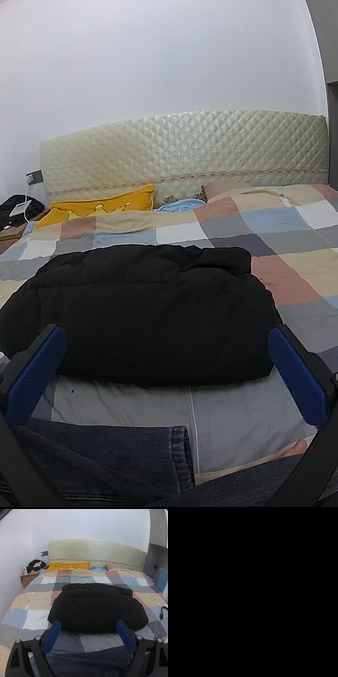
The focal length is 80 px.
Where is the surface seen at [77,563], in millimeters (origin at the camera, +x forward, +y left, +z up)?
(1147, 107, 445)

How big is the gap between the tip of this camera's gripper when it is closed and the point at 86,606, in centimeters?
22.1

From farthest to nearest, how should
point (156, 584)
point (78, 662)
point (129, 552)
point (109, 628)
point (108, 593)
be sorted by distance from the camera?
point (129, 552) > point (156, 584) > point (108, 593) > point (109, 628) > point (78, 662)

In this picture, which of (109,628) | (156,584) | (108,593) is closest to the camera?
(109,628)

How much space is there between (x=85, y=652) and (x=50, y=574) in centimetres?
92.6

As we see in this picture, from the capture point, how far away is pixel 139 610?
35.3cm

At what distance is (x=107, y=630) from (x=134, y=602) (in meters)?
0.226

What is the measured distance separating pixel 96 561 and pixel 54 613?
110.6cm

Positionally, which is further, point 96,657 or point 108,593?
point 108,593

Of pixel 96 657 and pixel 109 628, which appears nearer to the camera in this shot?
pixel 96 657

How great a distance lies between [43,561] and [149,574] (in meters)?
2.182

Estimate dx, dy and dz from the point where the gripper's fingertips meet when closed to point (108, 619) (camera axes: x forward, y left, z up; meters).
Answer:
(0.196, -0.100, -0.070)

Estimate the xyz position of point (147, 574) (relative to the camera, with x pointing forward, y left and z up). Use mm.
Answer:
(1230, -1319, 425)

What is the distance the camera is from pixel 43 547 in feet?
3.755

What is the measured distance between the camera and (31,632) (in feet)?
1.088

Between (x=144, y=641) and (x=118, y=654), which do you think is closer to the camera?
(x=144, y=641)

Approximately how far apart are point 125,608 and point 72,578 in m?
0.702

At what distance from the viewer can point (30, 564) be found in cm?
118.3

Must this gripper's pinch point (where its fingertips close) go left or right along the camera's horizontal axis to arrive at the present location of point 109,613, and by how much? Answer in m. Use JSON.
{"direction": "right", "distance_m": 0.106}

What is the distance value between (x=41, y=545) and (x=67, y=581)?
3.367 feet

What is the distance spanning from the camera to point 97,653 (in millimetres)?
252

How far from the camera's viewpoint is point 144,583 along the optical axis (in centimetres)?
87.4

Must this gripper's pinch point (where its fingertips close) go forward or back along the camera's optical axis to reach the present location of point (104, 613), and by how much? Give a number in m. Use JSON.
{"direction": "forward", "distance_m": 0.203}

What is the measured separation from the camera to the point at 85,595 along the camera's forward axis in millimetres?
392

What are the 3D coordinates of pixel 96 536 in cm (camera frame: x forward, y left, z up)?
(104.2, -17.8, 92.7)

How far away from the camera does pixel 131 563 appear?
3.773 ft

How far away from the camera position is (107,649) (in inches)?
10.45
